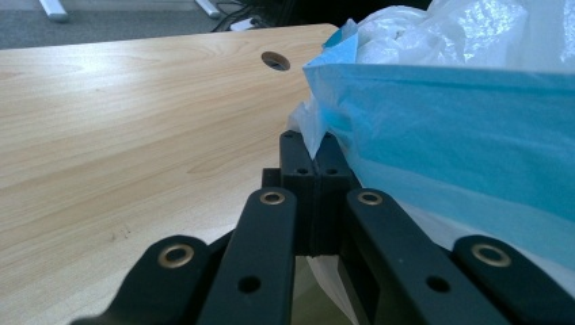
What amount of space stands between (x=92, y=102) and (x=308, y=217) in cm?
29.6

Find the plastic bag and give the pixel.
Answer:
(448, 127)

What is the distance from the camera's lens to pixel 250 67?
0.429 m

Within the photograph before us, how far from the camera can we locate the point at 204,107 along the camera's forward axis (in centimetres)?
34.5

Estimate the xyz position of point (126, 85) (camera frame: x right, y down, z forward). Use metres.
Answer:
(-0.177, -0.084, 0.322)

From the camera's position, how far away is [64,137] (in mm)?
259

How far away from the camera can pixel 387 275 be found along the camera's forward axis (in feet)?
0.184

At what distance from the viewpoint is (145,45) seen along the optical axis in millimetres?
376

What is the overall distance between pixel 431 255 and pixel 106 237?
236 millimetres

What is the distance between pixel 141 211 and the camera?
24.3 cm

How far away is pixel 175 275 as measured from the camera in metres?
0.055

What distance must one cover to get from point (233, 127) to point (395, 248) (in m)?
0.299

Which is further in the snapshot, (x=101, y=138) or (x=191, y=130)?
(x=191, y=130)

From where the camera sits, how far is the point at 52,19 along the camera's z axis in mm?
1200

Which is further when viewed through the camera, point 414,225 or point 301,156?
point 301,156

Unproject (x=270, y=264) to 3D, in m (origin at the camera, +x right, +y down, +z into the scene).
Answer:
(-0.003, 0.019, 0.055)

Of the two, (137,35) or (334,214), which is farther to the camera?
(137,35)

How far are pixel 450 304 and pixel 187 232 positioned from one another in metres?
0.231
